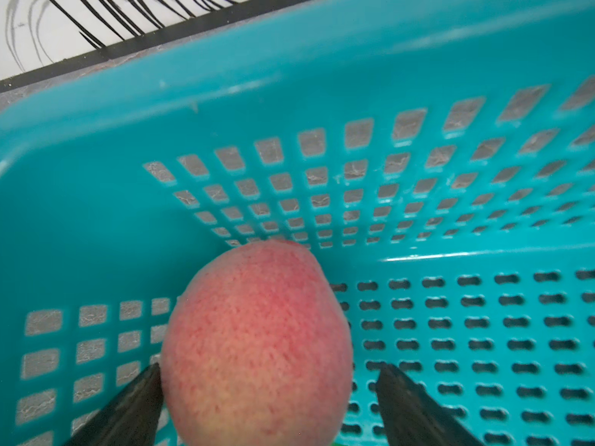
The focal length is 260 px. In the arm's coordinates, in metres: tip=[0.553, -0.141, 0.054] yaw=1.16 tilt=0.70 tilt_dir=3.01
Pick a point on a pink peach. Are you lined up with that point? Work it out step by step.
Pink peach: at (257, 349)
Where the gripper would land if it went straight down: (268, 376)
Offset right in the picture ≈ 0.003 m
Offset up in the picture ≈ 0.014 m
Picture right, in the arm's axes = (cos(yaw), sin(yaw)) = (cos(1.16), sin(1.16)) = (0.399, 0.917)
Picture up, in the arm's axes = (-sin(yaw), cos(yaw)) = (-0.917, 0.399)
Move = offset right * picture right + offset up * picture up = 0.003 * (0.399, 0.917) + 0.014 * (-0.917, 0.399) = (-0.012, 0.008) m
New position = tip + move = (0.553, -0.141) + (-0.012, 0.008) = (0.541, -0.133) m
Distance to move = sqrt((-0.012)^2 + 0.008^2) = 0.014 m
Lined up (within 0.02 m)? 0.014 < 0.02, so yes
